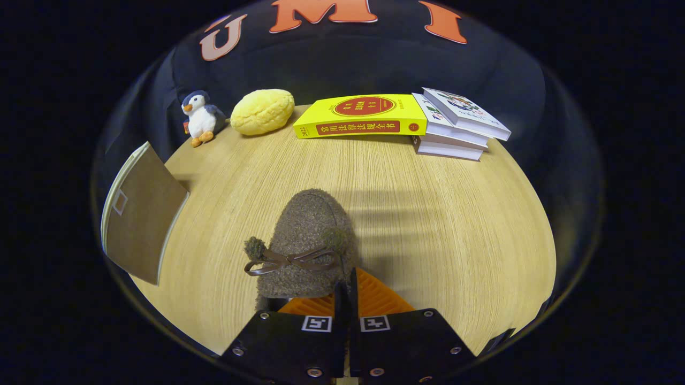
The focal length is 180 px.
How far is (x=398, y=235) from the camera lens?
0.653ft

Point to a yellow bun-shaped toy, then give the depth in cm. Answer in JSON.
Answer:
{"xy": [262, 111], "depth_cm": 31.1}

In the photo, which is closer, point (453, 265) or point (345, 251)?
point (345, 251)

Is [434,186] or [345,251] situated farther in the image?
[434,186]

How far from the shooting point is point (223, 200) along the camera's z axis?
9.98 inches

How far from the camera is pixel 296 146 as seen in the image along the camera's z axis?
31.7cm

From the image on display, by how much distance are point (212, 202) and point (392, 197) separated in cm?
31.0

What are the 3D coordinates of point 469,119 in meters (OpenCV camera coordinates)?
(0.215, -0.162, 0.223)

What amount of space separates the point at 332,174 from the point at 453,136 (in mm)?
233

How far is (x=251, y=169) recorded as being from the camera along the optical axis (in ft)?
0.96

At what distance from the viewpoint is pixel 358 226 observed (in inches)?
8.28

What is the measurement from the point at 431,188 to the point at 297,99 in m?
0.55

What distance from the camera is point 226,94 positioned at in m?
0.47

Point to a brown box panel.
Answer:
[142,211]

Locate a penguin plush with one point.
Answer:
(202, 117)

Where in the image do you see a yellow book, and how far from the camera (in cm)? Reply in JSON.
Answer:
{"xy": [361, 116], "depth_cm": 28.5}

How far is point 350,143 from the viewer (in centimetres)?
31.2

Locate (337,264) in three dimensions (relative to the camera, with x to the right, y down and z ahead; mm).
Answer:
(-8, 58, 127)

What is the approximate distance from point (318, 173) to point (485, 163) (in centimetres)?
33.0

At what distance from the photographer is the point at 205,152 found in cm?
36.9

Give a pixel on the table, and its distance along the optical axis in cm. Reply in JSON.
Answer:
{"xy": [439, 230], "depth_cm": 19.7}

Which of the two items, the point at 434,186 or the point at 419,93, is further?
the point at 419,93

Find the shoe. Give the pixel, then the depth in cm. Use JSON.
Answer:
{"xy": [307, 243], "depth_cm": 13.5}
